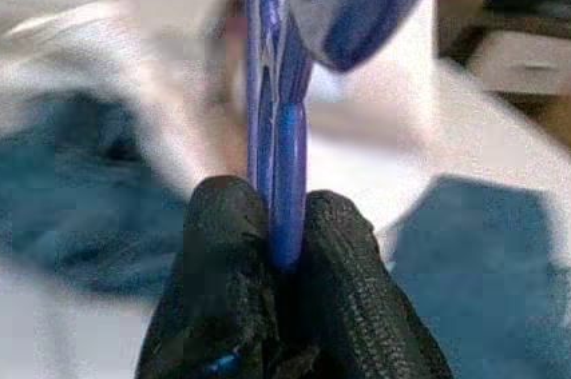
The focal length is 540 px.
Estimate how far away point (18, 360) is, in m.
0.206
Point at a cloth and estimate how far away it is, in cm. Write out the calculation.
Pixel: (70, 196)
Edges: (10, 250), (149, 166)
Size in the image = sqrt((149 - 10)^2 + (250 - 166)^2) = 162 px
Physical size ≈ 6.8 cm
Depth = focal length * physical size / size in the image = 540 * 6.8 / 162 = 22.7 cm
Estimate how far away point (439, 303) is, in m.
0.265
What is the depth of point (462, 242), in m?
0.314
